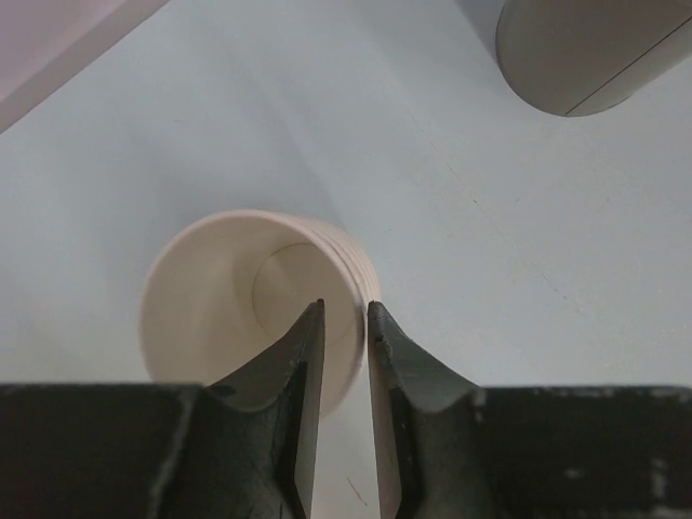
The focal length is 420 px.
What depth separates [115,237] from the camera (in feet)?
1.081

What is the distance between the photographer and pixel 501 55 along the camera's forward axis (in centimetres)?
27.8

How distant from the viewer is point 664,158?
0.900 ft

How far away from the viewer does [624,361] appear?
0.283 m

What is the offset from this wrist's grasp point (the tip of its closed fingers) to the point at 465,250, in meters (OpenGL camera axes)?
(0.082, 0.026, -0.144)

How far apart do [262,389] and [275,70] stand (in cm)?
28.5

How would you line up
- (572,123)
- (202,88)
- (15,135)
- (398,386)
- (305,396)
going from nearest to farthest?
(398,386) < (305,396) < (572,123) < (202,88) < (15,135)

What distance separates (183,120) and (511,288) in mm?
270

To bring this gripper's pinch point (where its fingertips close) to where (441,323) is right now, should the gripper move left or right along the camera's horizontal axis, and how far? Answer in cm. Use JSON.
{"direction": "right", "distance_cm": 6.7}

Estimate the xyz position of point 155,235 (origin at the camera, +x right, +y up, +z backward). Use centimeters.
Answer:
(-15.0, 2.1, -32.5)

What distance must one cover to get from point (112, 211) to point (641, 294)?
38.9 cm

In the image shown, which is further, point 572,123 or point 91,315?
point 91,315

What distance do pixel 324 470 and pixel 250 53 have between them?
1.031ft

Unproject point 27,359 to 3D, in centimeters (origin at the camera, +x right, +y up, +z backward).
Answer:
(-26.5, -8.0, -34.4)

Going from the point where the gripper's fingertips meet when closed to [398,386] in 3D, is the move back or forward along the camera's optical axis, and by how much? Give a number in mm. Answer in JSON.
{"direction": "back", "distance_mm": 69}

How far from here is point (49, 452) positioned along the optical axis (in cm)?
3.2

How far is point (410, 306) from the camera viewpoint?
300 mm

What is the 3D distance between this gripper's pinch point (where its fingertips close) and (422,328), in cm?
16.2

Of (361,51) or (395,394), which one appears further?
(361,51)

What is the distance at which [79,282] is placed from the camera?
0.335 meters

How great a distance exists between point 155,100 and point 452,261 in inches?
10.01

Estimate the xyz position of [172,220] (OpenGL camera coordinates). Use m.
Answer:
(-0.136, 0.033, -0.322)

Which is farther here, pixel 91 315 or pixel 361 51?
pixel 91 315

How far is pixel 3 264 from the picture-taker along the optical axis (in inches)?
13.56

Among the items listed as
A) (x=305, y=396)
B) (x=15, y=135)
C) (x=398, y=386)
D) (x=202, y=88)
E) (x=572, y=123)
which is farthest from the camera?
(x=15, y=135)

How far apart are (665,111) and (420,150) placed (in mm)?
160

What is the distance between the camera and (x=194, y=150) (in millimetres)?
318
